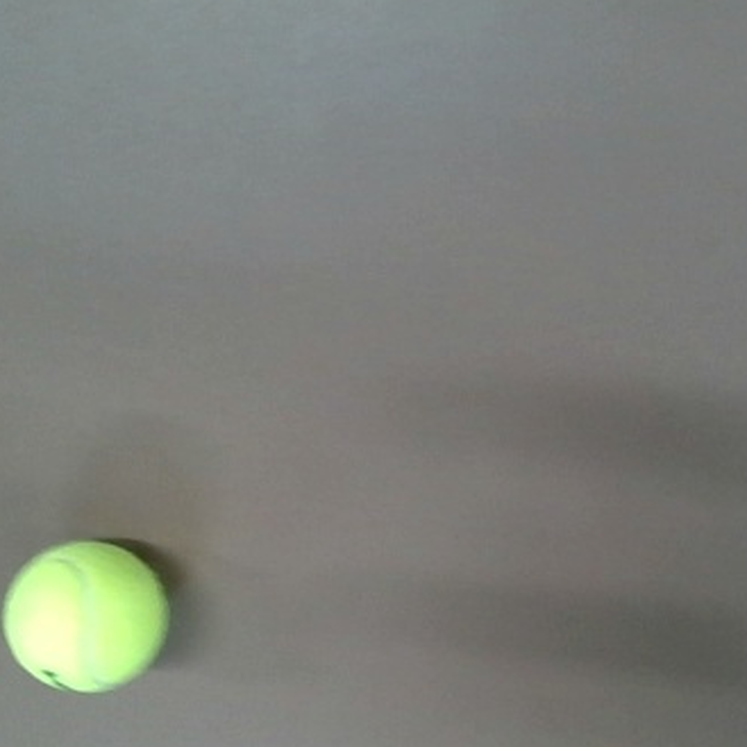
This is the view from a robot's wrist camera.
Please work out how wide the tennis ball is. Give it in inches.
2.6
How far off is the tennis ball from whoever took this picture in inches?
14.4
